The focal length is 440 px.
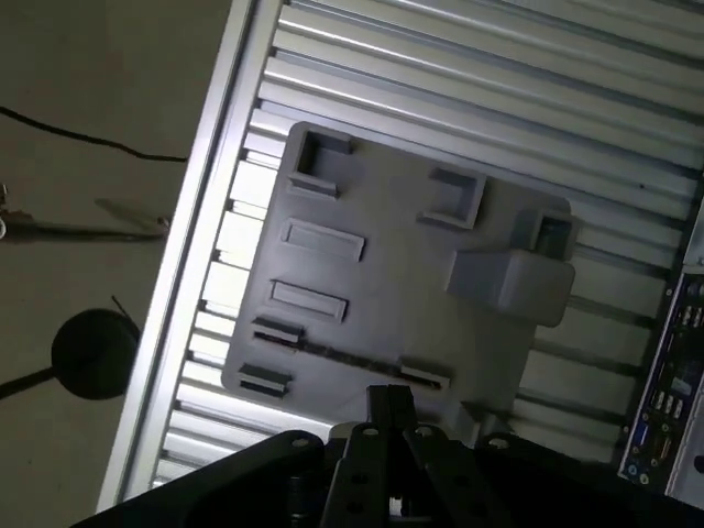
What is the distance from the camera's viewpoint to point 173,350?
33.0 centimetres

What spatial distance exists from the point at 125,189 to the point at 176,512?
1.22 m

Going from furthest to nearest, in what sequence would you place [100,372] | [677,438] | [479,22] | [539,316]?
[100,372] → [479,22] → [677,438] → [539,316]

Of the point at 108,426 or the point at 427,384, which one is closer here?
the point at 427,384

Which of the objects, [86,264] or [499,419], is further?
[86,264]

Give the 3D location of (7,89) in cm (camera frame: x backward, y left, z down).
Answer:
(-113.0, 90.8, -47.0)

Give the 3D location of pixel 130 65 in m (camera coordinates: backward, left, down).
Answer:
(-1.125, 0.582, -0.531)

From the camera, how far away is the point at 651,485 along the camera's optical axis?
11.43 inches

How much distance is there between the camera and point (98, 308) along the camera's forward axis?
1.15m

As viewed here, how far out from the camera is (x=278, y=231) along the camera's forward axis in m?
0.32

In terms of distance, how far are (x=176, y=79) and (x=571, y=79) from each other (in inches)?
42.37

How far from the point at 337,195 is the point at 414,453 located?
22.6 centimetres

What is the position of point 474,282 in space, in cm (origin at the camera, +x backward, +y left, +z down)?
(-24.5, -6.9, 0.8)

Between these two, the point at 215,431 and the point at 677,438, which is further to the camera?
the point at 215,431

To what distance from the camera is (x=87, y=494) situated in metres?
1.17

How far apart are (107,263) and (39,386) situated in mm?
383

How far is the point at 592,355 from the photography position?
334 mm

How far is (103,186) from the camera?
1.13 metres

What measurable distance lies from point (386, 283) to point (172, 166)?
98.9 cm

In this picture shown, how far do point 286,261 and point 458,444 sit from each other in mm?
228

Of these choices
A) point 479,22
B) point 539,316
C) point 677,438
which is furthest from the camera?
point 479,22

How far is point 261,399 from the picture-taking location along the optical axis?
31.0 centimetres

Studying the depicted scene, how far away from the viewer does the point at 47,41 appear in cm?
112.4
